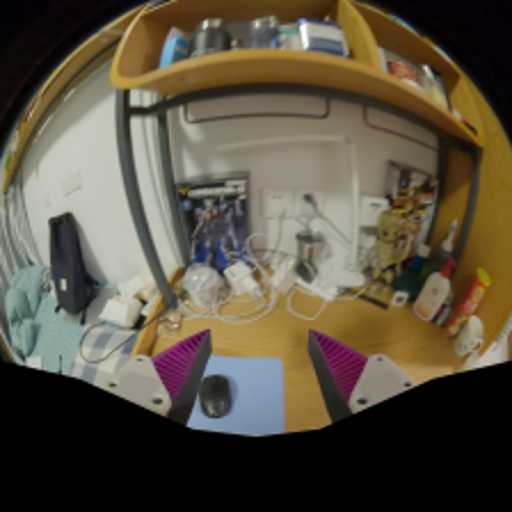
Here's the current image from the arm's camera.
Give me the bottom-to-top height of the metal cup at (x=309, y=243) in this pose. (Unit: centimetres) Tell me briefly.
Its top is 13 centimeters up.

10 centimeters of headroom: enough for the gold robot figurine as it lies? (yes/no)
no

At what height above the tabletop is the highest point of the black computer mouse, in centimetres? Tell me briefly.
It reaches 5 centimeters.

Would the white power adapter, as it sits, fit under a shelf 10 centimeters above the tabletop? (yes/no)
yes

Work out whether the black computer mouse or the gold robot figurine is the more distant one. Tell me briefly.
The gold robot figurine is farther.

